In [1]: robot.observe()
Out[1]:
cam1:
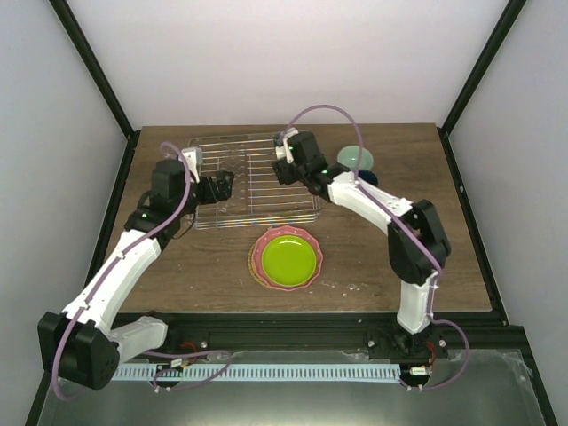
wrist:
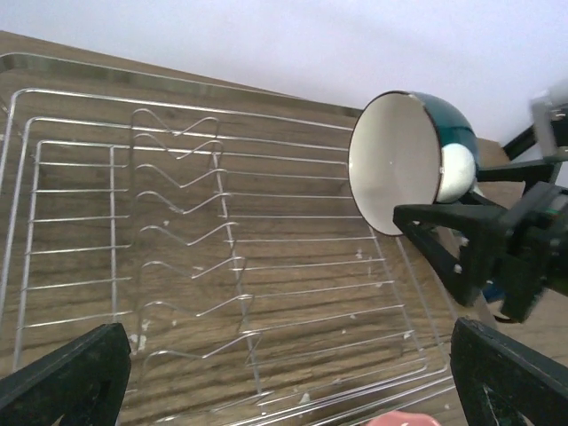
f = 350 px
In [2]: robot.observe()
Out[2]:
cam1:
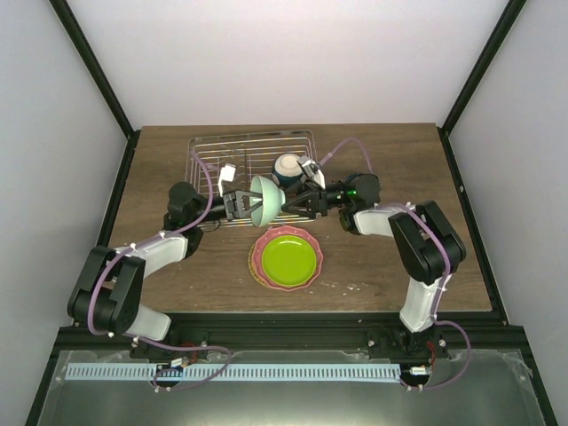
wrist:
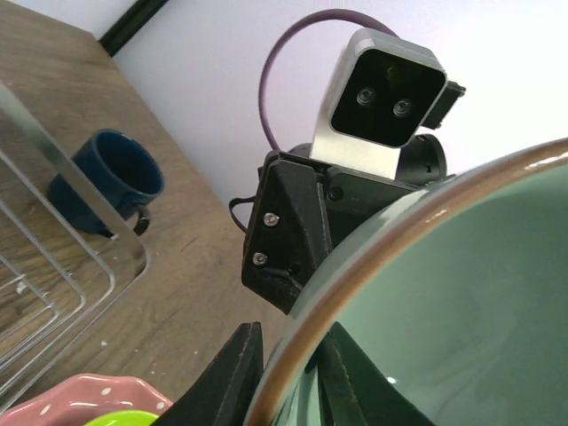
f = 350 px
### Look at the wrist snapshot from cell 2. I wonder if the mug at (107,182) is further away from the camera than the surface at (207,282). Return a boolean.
false

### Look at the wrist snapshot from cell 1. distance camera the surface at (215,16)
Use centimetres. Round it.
44

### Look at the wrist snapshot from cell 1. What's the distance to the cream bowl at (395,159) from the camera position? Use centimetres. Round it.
32

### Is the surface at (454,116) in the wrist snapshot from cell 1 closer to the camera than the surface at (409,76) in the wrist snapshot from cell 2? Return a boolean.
false

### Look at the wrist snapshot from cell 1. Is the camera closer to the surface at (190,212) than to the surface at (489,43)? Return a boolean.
true

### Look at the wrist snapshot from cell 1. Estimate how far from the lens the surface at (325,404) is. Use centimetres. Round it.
34

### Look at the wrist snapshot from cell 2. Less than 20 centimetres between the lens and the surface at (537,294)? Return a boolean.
true

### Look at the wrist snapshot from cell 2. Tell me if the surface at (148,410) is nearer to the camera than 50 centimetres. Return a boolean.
true

